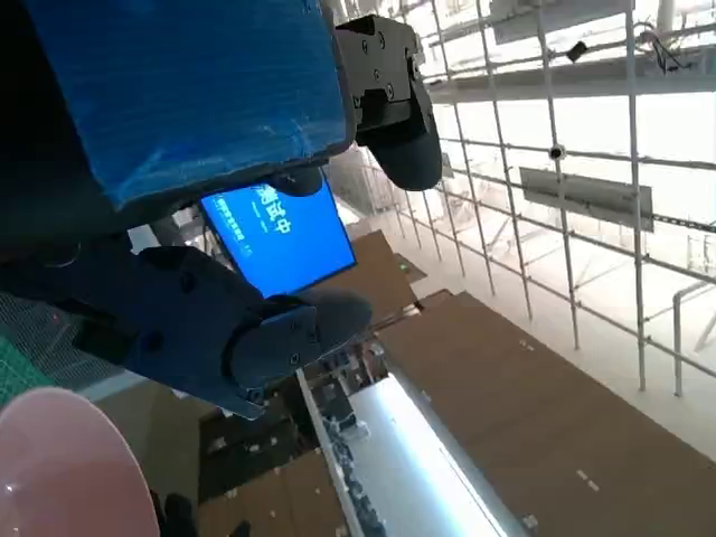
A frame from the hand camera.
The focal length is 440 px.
1. Pixel (563, 199) is how far from the camera? A rough figure will do.
3.1 m
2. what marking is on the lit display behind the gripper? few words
white Chinese characters
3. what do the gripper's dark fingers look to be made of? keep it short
black plastic or metal, with screws
4. Compute the depth of pixel (587, 188) in camera coordinates. A rough figure will do.
2.9 m
5. Pixel (568, 102) is how far from the camera? A rough figure will do.
2.8 m
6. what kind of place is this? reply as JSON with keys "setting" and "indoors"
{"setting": "large workshop or lab-like space", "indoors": true}
7. Could you check which is nearer to the camera, pixel (595, 291) or the blue screen seen at (281, 229)?
The blue screen seen at (281, 229)
